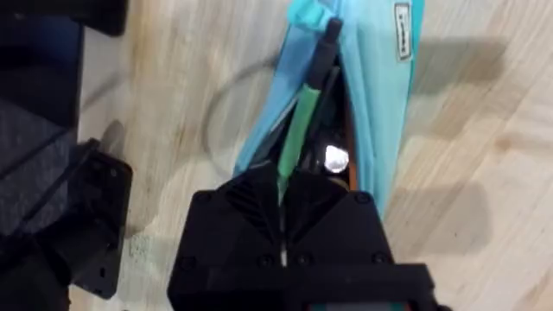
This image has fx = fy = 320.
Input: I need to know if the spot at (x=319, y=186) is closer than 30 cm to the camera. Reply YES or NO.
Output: YES
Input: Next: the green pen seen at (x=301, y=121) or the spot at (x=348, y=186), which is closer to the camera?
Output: the green pen seen at (x=301, y=121)
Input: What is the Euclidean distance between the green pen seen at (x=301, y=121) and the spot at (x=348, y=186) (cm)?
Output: 7.8 cm
